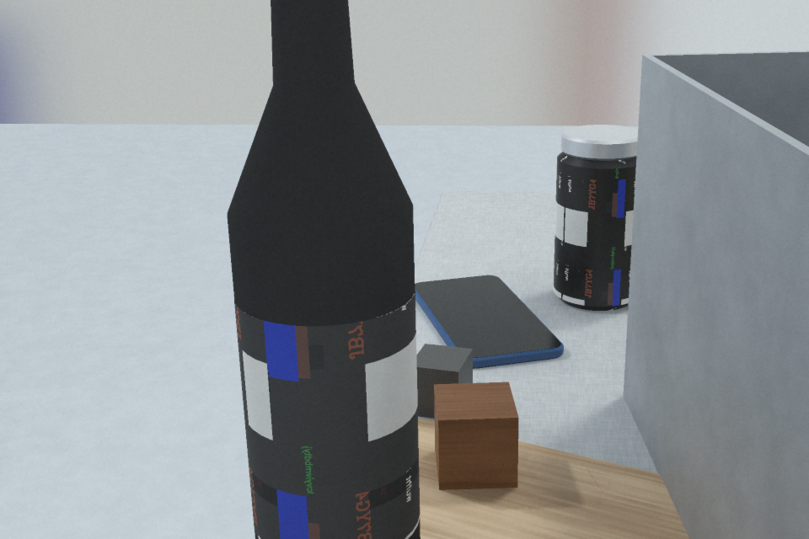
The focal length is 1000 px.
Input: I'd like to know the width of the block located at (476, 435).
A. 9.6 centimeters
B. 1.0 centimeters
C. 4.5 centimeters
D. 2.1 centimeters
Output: C
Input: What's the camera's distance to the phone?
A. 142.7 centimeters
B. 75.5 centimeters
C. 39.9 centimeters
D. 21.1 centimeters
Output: B
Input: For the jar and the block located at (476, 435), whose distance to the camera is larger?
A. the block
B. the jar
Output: B
